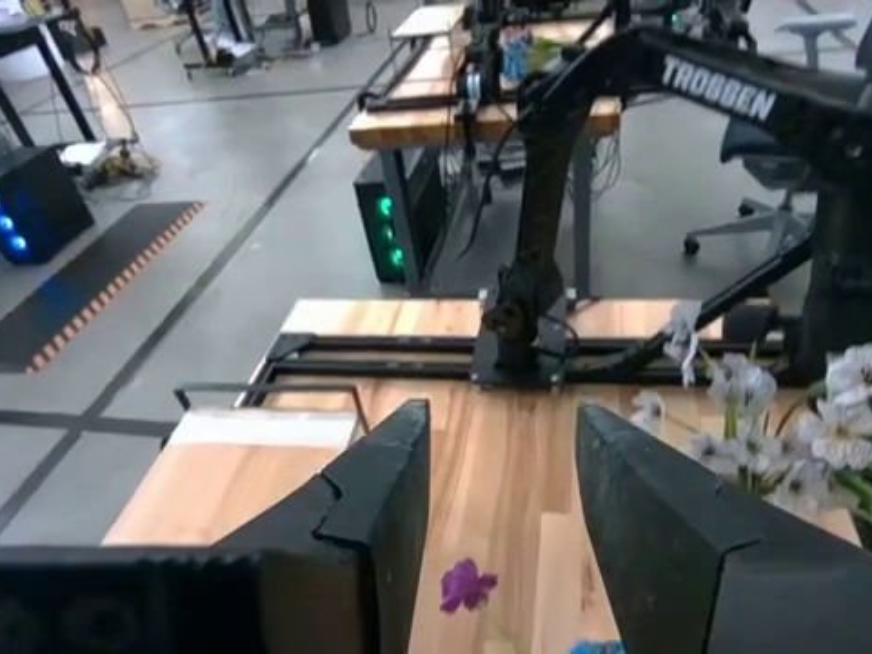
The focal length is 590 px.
Q: the move, not forward, that aims the claw at the purple flower?
A: left 0.005 m, down 0.204 m
Q: Teleop check — nudging the hand 0.088 m forward, would it still be short of the purple flower?
A: yes
